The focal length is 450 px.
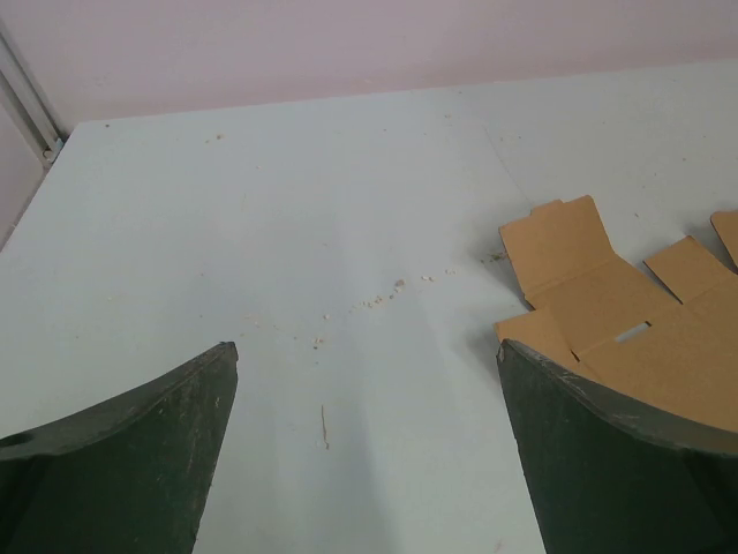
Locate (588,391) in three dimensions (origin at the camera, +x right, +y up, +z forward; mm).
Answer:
(47, -24, 95)

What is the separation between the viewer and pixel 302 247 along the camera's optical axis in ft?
1.147

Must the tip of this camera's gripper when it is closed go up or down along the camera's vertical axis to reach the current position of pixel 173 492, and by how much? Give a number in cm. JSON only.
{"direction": "down", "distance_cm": 2.9}

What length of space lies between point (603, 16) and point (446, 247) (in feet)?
1.207

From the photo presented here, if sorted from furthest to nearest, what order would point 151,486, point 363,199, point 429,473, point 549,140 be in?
point 549,140, point 363,199, point 429,473, point 151,486

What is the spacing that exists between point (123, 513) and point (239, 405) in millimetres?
188

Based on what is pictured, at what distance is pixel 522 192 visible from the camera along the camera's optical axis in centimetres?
38.3

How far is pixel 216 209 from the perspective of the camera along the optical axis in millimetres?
385

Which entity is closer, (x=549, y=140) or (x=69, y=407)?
(x=69, y=407)

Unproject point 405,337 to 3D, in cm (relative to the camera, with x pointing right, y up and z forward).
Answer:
(2.4, -3.6, 28.9)

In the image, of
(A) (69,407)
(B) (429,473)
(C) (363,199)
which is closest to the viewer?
(B) (429,473)

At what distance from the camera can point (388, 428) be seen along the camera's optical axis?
0.818ft

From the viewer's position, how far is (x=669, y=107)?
46.7 centimetres

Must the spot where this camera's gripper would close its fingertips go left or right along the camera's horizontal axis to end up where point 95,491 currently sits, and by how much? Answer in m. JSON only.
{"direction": "left", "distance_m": 0.041}

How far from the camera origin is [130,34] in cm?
44.4

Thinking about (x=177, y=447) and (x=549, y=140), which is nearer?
(x=177, y=447)

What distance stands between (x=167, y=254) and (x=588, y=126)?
1.352ft

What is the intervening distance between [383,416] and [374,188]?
0.210m

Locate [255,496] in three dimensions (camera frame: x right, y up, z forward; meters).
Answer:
(-0.057, -0.110, 0.228)

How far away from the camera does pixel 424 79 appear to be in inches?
20.40

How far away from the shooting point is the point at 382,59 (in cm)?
49.6

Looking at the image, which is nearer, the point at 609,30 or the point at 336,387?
the point at 336,387

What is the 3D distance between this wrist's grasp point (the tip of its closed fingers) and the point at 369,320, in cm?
15.0

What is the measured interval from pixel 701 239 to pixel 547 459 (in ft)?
1.032

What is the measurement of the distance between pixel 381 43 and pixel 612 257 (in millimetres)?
330

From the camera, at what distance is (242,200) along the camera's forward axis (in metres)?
0.392

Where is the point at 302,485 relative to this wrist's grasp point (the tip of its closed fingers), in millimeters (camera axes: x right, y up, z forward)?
(-31, -87, 82)
